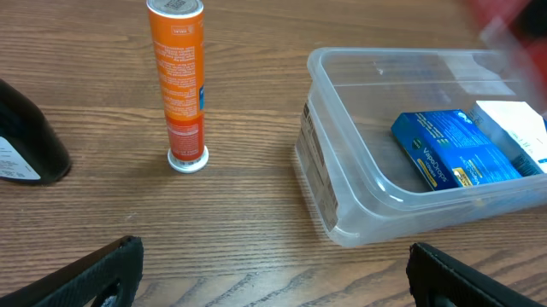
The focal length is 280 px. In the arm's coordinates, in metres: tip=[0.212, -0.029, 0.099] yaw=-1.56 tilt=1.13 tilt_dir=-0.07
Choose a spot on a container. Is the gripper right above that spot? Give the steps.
Container: pixel (374, 201)
Going straight down, the gripper lands: below the picture
Gap right in the picture ≈ 0.064 m
Gap up in the picture ≈ 0.044 m
Picture right, in the arm's axes = (cos(yaw), sin(yaw)) = (cos(-1.56), sin(-1.56)) = (0.011, -1.000)
Picture up, in the arm's axes = (-sin(yaw), cos(yaw)) = (1.000, 0.011)
Move = gap right × picture right + gap up × picture up = 0.064 × (0.011, -1.000) + 0.044 × (1.000, 0.011) = (0.045, -0.064) m
Goal = tip + move = (0.212, -0.029) + (0.045, -0.064) = (0.257, -0.093) m
Length of the move = √(0.045² + (-0.064)²) = 0.078 m
Lined up (within 0.02 m)? 0.078 ≥ 0.02, so no
